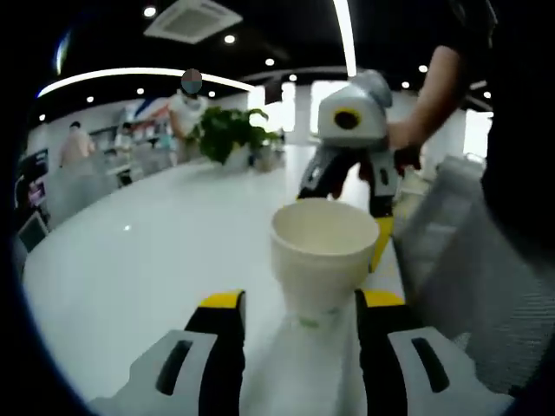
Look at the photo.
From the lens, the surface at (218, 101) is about 483.8 cm away.
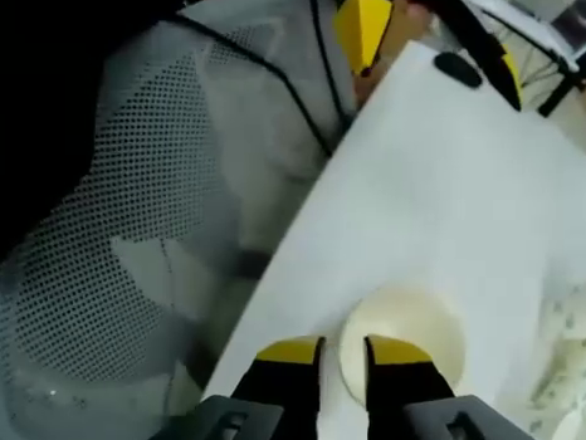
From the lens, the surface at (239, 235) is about 23.2 cm away.
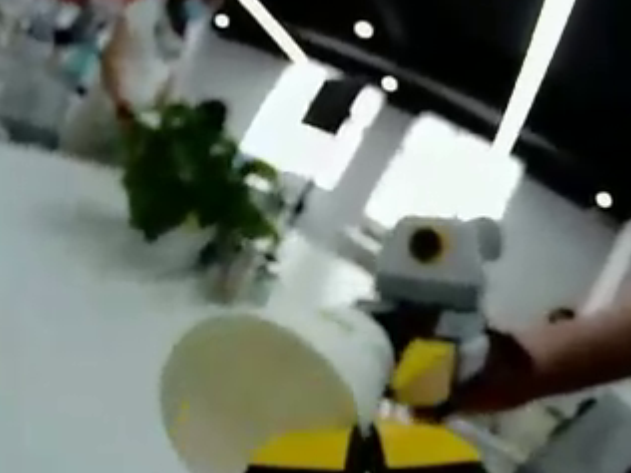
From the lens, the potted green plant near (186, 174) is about 69.6 cm away.
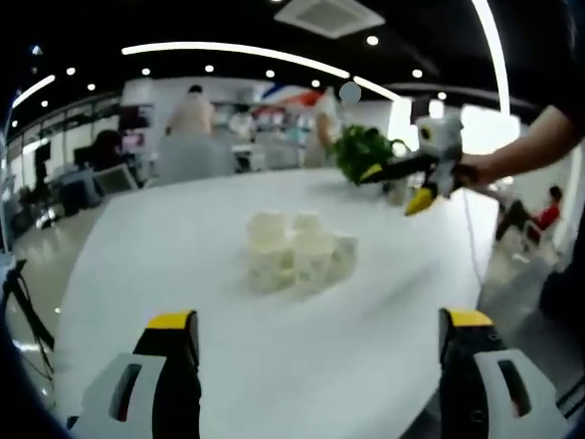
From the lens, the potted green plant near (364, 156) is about 75.5 cm away.
